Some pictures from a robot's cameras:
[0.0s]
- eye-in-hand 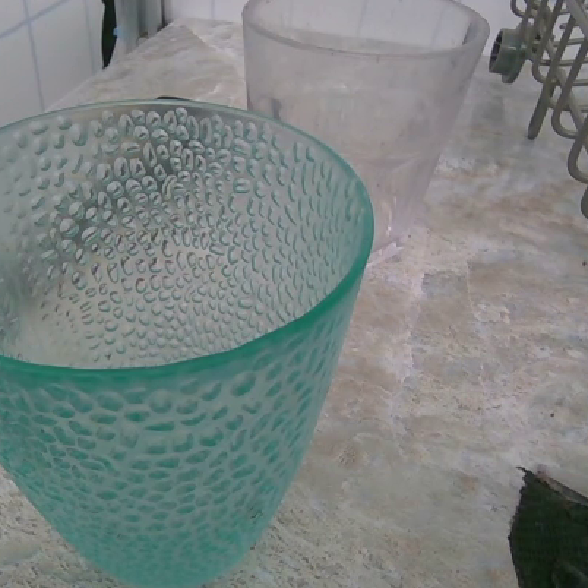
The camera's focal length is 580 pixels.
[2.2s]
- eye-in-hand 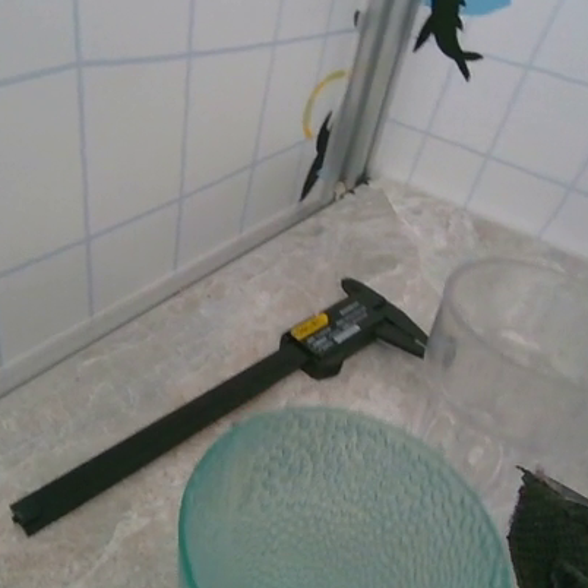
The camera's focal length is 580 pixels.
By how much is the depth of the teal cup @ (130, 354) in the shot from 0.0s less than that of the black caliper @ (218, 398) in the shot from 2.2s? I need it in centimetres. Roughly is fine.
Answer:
12 centimetres
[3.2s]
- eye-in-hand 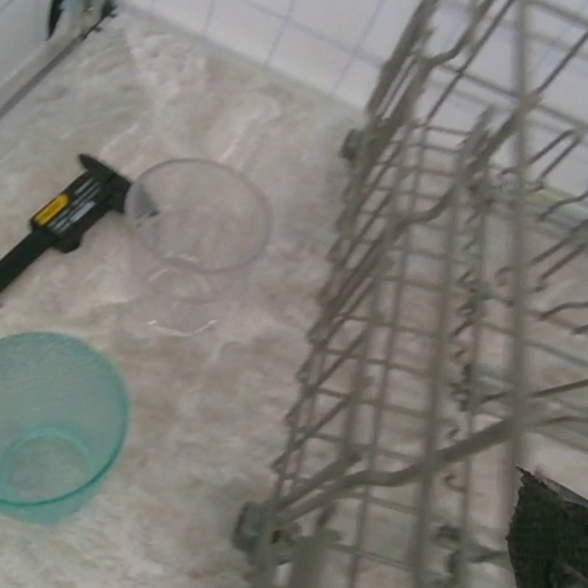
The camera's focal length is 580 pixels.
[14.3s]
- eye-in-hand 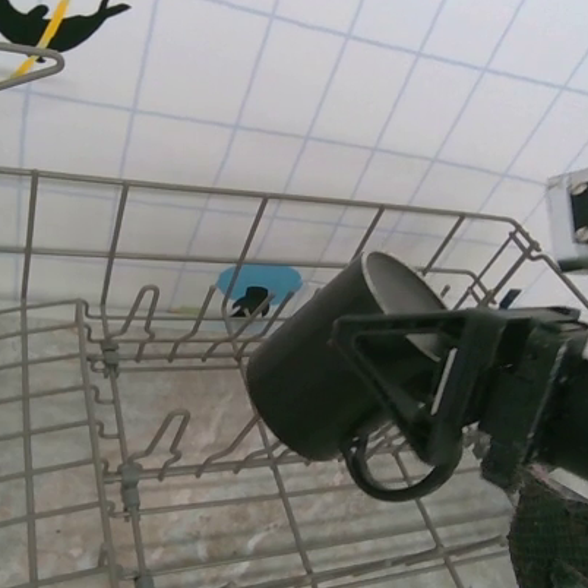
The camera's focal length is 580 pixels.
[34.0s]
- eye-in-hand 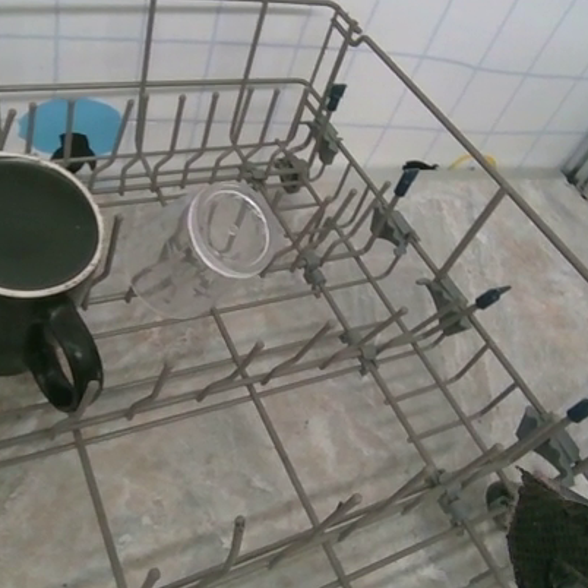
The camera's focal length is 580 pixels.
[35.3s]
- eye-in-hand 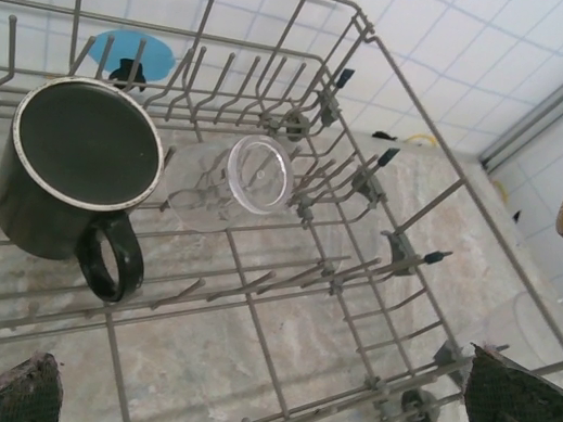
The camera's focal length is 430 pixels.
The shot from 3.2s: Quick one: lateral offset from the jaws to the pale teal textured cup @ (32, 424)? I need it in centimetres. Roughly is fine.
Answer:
left by 11 centimetres
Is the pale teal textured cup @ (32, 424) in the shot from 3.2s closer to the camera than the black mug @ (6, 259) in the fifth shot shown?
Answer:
no
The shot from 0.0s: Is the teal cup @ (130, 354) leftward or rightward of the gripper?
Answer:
left
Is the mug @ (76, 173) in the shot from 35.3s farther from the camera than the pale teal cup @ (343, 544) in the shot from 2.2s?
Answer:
yes
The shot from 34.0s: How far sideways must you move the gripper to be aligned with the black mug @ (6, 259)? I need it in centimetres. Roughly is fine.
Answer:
left by 10 centimetres
